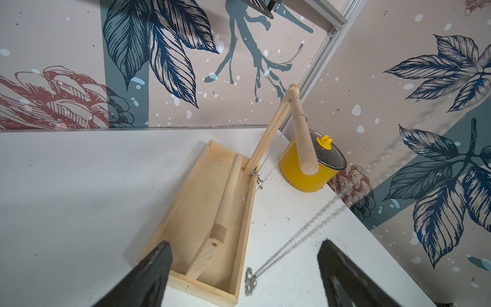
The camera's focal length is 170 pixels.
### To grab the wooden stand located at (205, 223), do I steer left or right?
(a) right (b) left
(b) left

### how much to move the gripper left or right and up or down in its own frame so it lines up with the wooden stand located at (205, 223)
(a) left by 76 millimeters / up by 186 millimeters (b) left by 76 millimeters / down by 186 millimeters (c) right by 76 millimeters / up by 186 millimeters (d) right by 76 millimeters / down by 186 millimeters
(b) left by 76 millimeters / down by 186 millimeters

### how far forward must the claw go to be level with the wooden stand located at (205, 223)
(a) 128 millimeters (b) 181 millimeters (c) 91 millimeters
(b) 181 millimeters

